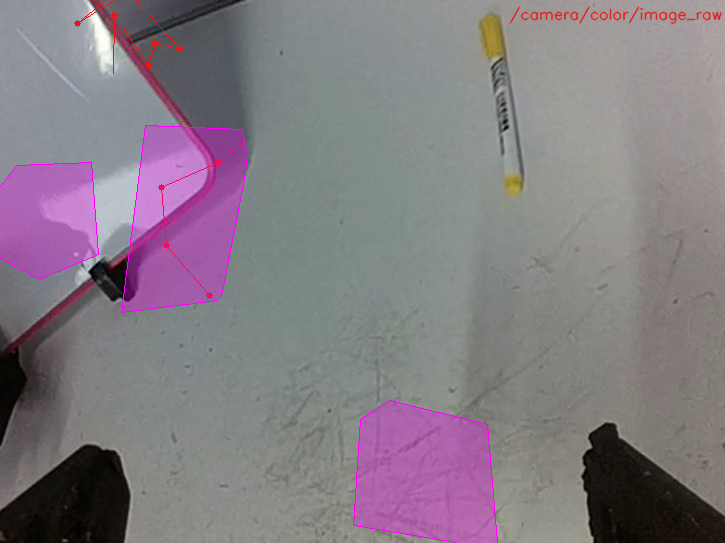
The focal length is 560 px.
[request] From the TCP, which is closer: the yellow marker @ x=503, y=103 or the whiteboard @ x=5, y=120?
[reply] yellow marker
